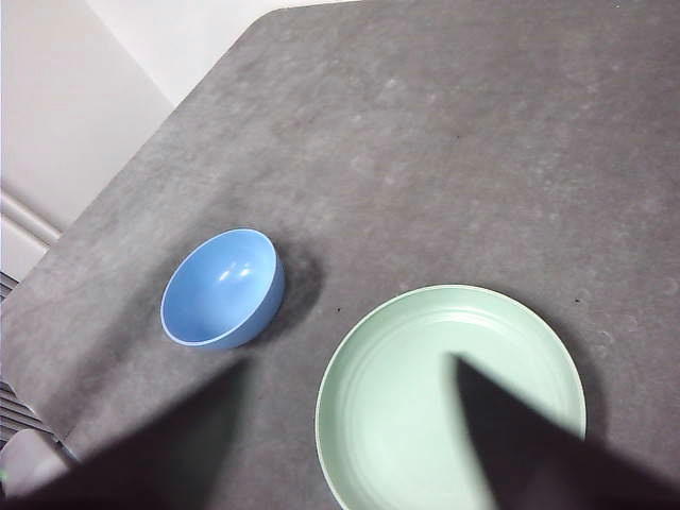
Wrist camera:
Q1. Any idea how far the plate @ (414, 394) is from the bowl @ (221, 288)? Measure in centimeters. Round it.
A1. About 25 centimeters.

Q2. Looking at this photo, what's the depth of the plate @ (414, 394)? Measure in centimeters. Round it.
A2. Looks like 38 centimeters.

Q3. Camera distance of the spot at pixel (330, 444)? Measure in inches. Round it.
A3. Maybe 15 inches.

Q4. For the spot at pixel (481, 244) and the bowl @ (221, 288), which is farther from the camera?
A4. Probably the bowl @ (221, 288).

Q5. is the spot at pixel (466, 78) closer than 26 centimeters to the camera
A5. no

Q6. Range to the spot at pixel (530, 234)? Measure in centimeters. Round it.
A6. 43 centimeters from the camera.

